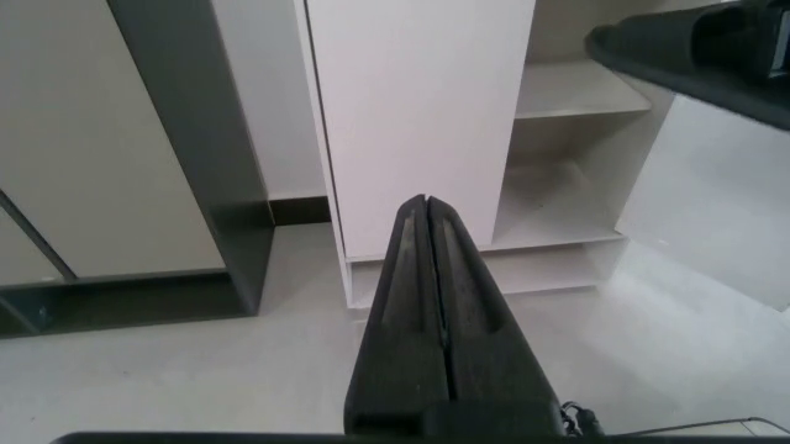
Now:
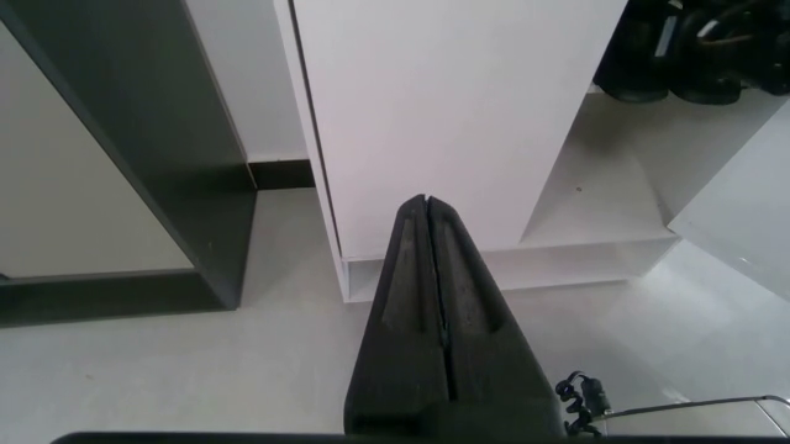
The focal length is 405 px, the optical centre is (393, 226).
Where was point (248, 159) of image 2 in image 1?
[269, 197]
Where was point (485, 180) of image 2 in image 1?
[455, 183]
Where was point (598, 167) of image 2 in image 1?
[556, 188]
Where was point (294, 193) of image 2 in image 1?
[307, 227]
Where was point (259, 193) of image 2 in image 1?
[277, 228]
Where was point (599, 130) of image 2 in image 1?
[556, 162]
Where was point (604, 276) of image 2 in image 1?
[573, 281]
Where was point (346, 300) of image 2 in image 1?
[349, 305]
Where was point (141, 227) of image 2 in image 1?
[189, 228]
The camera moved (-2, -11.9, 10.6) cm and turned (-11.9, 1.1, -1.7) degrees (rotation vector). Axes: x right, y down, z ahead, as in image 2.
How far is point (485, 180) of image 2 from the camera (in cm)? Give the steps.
In image 1: (455, 183)
Lens distortion: small
With the camera's turn undone = (455, 183) rotated by (11.9, -1.1, 1.7) degrees = (452, 97)
Shift in y = 97 - 180 = -83 px
Pixels from centre = 97 - 226 = -129 px
Depth = (focal length · move down - pixels from centre · move ahead) / shift = (405 · (-11.9) - (-129) · 10.6) / (-83) = (-4819.5 - (-1367.4)) / (-83) = -3452.1 / (-83) = 41.6 cm
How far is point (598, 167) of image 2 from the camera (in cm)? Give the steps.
In image 1: (556, 188)
Lens distortion: small
With the camera's turn undone = (556, 188) rotated by (11.9, -1.1, 1.7) degrees = (556, 106)
Shift in y = 106 - 167 = -61 px
Pixels from centre = 106 - 226 = -120 px
Depth = (focal length · move down - pixels from centre · move ahead) / shift = (405 · (-11.9) - (-120) · 10.6) / (-61) = (-4819.5 - (-1272)) / (-61) = -3547.5 / (-61) = 58.2 cm
